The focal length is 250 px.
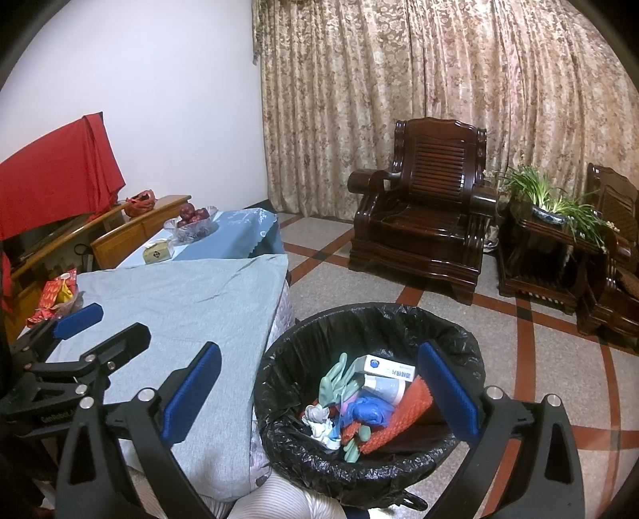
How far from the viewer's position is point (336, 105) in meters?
1.90

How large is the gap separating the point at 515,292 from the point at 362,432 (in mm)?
1464

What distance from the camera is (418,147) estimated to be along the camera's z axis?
5.063ft

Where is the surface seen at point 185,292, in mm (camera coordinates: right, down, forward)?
(-375, 57, 613)

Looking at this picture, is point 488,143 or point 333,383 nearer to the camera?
point 333,383

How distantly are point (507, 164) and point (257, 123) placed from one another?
2495mm

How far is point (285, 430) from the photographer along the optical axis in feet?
0.86

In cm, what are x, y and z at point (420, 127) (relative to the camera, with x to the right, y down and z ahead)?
(74.5, -107.6, 148.0)

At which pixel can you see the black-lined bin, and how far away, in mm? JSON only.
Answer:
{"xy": [459, 339], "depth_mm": 341}

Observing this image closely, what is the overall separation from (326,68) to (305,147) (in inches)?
34.35

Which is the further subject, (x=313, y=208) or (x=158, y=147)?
(x=313, y=208)

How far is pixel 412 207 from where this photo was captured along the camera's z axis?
158.0 centimetres

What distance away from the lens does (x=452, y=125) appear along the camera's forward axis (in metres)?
1.34

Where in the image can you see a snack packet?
(55,295)

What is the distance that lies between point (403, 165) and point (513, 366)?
1.51 m

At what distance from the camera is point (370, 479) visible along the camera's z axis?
0.629 feet

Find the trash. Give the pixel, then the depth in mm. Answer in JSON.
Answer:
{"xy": [359, 403], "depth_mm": 374}

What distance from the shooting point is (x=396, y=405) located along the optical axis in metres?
0.37

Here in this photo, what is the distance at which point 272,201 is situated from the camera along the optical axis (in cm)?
283.4
